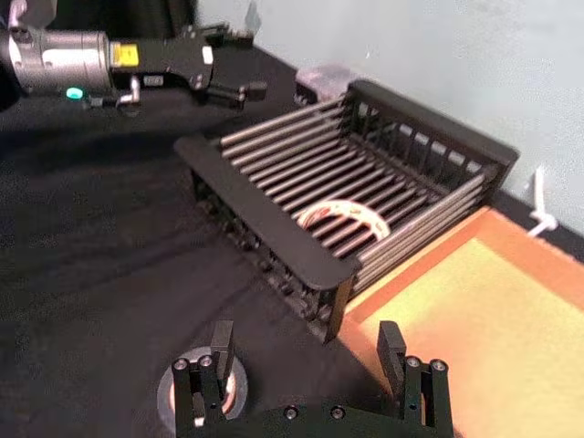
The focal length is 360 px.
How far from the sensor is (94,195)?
16.32 inches

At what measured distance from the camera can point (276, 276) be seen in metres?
0.33

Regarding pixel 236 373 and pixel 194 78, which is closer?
pixel 236 373

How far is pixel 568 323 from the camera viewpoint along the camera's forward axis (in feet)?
1.02

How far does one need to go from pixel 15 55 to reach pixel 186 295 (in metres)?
0.26

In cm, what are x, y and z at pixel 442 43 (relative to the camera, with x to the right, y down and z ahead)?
(18.8, -23.1, 45.3)

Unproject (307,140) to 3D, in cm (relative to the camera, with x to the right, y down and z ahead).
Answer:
(1.6, -10.9, 46.5)

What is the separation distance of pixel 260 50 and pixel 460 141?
56.8 centimetres

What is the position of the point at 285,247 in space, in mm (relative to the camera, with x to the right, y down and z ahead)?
(-6, 16, 249)

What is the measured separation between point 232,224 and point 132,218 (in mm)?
113

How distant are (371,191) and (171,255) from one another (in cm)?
23.1

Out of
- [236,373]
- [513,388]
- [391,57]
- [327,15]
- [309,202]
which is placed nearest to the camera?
[236,373]

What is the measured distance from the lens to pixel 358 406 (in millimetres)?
258

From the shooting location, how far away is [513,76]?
1.309 feet

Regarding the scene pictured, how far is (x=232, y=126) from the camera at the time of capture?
21.16 inches

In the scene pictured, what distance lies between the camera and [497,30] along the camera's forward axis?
15.52 inches

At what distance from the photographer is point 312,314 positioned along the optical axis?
294mm

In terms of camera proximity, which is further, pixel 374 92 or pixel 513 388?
pixel 374 92

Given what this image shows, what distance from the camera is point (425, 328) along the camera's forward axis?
0.996ft

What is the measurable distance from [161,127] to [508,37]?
0.46m

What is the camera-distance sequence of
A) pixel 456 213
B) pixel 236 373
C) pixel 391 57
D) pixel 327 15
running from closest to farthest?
1. pixel 236 373
2. pixel 456 213
3. pixel 391 57
4. pixel 327 15

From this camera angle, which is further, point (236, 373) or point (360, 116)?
point (360, 116)

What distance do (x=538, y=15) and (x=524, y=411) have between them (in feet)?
1.21
